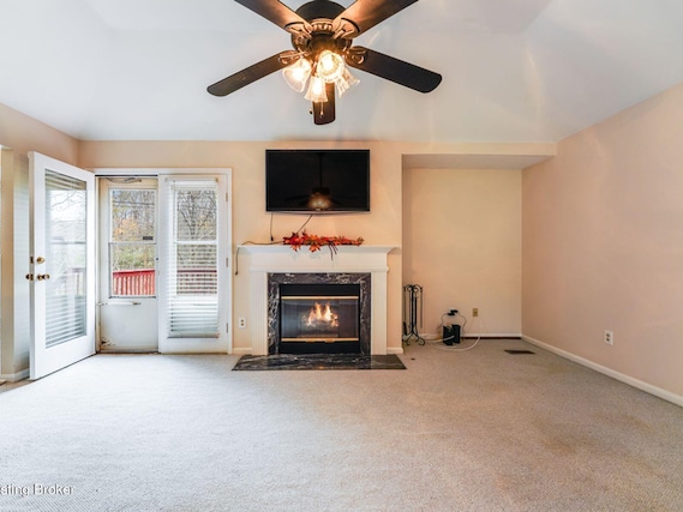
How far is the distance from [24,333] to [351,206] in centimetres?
350

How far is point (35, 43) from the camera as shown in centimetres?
254

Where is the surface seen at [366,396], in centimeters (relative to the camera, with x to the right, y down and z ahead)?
(20, 117, 282)

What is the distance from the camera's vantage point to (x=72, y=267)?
3.52 meters

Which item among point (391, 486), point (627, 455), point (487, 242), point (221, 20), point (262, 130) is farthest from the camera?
point (487, 242)

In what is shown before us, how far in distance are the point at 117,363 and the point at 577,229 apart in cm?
525

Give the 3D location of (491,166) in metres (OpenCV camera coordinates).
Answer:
(2.01, -1.21, 4.65)

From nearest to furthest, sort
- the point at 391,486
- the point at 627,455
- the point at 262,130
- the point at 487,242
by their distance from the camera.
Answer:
the point at 391,486 < the point at 627,455 < the point at 262,130 < the point at 487,242

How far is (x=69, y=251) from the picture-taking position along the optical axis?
3.46m

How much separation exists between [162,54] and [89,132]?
151cm

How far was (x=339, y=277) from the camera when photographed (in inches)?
156

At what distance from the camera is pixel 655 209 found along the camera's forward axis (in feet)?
9.80

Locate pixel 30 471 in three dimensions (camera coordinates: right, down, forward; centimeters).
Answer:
(-171, 119, 178)

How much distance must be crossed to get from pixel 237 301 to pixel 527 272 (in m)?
3.87

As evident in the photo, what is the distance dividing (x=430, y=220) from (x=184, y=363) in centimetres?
360

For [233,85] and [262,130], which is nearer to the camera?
[233,85]

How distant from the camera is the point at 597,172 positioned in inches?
141

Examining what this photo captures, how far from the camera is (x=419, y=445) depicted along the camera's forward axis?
2122 millimetres

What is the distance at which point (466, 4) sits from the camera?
8.75 feet

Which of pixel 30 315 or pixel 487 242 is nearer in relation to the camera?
pixel 30 315

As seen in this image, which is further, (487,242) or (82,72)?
(487,242)

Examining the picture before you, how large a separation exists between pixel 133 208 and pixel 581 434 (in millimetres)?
4832

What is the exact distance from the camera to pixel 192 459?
1926 millimetres
